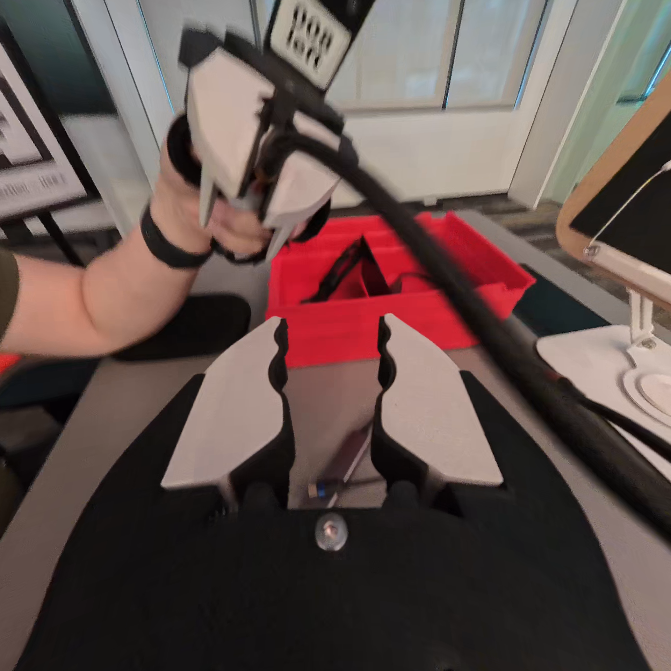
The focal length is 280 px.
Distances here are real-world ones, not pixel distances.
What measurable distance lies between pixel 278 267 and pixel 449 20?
3.048 metres

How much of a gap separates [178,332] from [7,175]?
60.7 centimetres

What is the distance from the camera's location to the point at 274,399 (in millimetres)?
83

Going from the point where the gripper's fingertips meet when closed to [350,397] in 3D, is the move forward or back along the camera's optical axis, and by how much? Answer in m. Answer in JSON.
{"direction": "forward", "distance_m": 0.172}

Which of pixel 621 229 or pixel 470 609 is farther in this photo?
pixel 621 229

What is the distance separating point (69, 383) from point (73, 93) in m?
1.086

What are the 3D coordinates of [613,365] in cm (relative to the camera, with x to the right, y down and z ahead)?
(33.4, 3.6, 33.8)

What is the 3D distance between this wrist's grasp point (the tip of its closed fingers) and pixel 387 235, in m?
0.355

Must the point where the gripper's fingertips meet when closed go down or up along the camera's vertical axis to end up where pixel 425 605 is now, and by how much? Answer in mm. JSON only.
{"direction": "down", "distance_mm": 47}

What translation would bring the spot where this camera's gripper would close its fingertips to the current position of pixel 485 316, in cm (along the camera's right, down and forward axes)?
(3.2, 0.3, -8.9)

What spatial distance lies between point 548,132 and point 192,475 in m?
3.659

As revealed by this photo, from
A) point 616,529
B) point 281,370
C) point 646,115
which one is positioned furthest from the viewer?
point 646,115

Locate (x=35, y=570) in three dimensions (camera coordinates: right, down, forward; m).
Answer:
(-0.224, 0.176, 0.211)

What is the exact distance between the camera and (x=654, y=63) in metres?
2.608

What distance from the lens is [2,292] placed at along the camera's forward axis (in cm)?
26.2

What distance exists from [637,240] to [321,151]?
12.51 inches

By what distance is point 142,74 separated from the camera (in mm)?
1960

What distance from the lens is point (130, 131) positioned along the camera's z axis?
188.6cm

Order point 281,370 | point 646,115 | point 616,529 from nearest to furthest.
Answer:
point 281,370 → point 616,529 → point 646,115

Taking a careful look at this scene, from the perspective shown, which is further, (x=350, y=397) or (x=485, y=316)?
(x=350, y=397)

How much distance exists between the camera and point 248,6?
1.909 meters

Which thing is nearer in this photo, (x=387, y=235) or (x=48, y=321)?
(x=48, y=321)

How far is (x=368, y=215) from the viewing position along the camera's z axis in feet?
9.222

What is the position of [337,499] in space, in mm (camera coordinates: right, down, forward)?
(2, 138, 237)

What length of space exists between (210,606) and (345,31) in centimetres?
24.1

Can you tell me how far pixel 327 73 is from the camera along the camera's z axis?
17.6 cm

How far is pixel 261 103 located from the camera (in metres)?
0.111
